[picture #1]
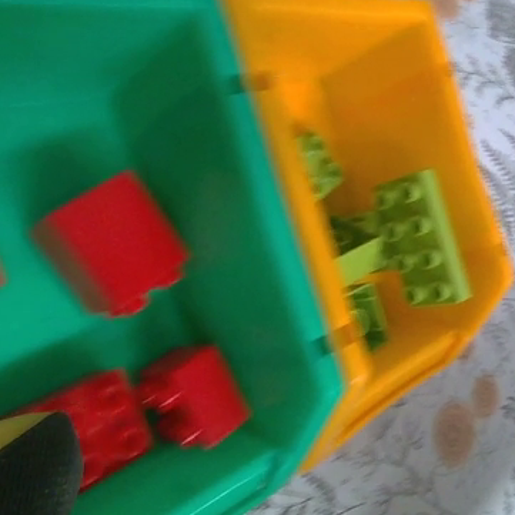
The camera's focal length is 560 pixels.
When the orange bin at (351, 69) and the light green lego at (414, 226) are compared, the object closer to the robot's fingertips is the light green lego.
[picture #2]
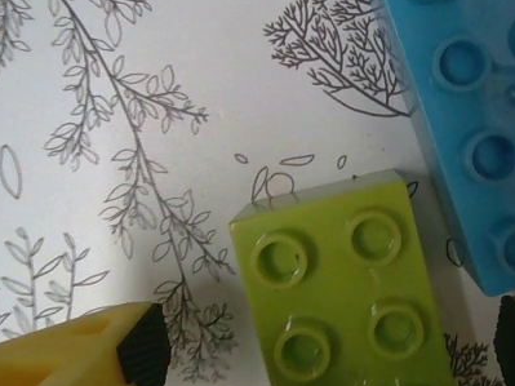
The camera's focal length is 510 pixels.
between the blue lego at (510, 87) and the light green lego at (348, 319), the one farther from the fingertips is the blue lego.
